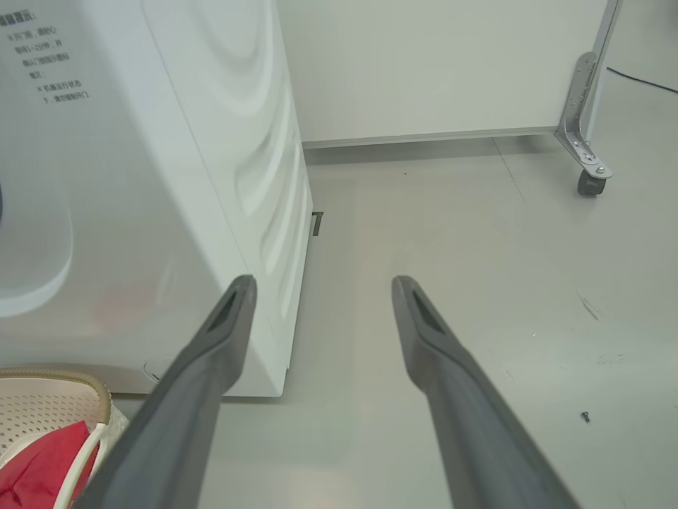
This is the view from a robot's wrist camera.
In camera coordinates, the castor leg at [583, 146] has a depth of 851 mm.
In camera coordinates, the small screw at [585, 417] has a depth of 474 mm.
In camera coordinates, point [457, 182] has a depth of 905 mm.
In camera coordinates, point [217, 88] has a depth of 326 mm.
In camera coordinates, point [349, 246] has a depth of 762 mm.
